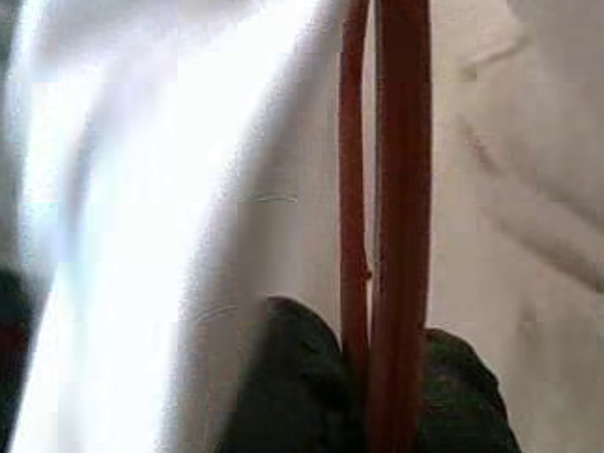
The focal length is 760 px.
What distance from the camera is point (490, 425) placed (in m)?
0.07

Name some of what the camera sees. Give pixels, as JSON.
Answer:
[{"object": "thin red hanger", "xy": [395, 124]}]

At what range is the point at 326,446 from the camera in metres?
0.06

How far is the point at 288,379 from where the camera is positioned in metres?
0.07

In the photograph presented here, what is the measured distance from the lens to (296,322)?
76mm

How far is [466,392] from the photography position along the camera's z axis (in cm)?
7.2

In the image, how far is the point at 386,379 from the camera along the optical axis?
63 mm
